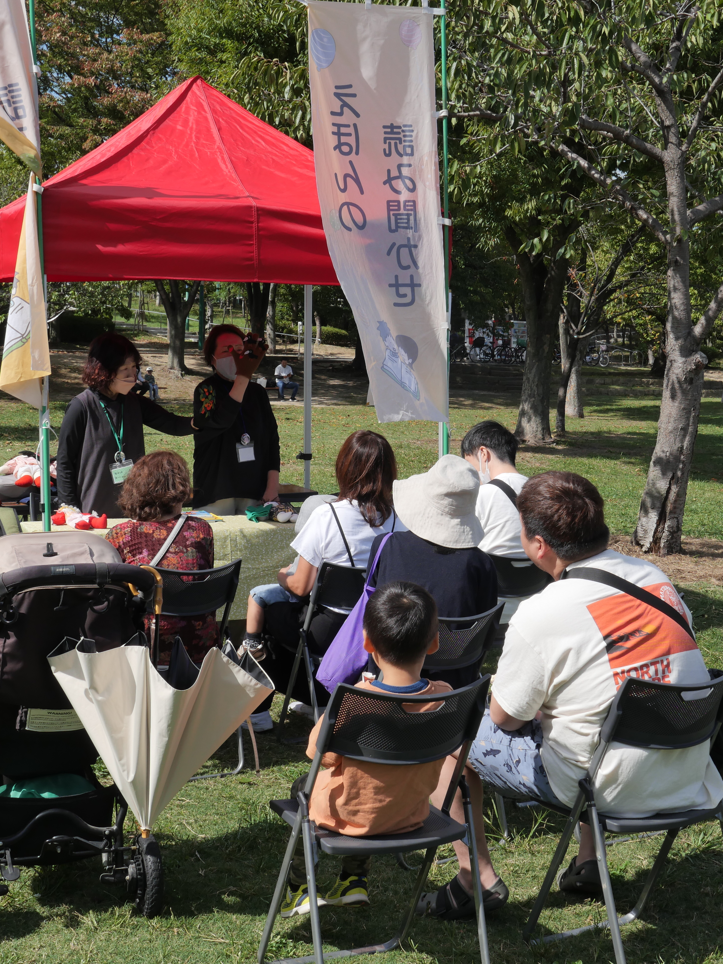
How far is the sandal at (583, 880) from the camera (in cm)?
352.0
